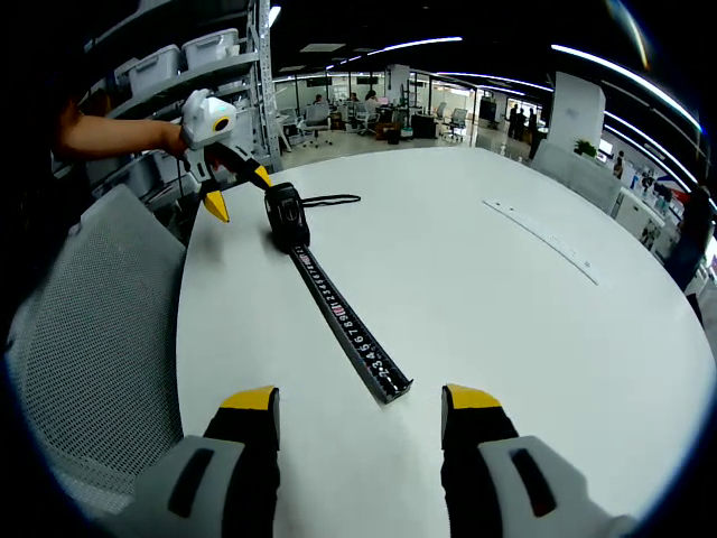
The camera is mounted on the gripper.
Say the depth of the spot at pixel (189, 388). 6.7 inches
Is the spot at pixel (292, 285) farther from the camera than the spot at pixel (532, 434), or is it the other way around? the spot at pixel (292, 285)
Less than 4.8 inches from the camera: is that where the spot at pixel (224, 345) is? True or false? false
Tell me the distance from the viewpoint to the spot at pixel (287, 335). 8.7 inches
